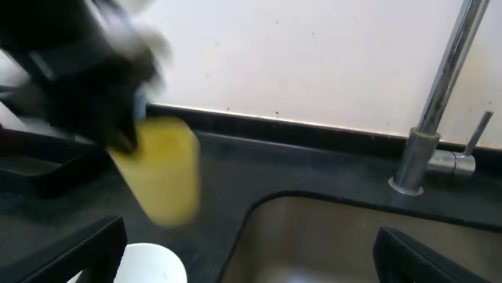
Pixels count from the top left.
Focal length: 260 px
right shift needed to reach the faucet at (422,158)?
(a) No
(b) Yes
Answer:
(b)
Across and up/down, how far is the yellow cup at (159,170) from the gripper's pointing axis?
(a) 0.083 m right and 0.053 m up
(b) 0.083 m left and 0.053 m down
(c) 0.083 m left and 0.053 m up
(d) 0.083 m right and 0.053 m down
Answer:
(b)
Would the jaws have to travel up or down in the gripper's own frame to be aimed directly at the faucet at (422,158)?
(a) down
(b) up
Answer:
(a)
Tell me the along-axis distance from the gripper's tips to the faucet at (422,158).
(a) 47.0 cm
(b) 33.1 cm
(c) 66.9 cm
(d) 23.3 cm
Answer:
(d)
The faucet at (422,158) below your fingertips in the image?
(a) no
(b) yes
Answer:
(a)
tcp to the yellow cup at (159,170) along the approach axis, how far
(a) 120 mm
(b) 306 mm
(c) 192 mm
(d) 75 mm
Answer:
(a)
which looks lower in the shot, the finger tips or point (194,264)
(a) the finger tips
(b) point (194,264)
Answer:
(b)
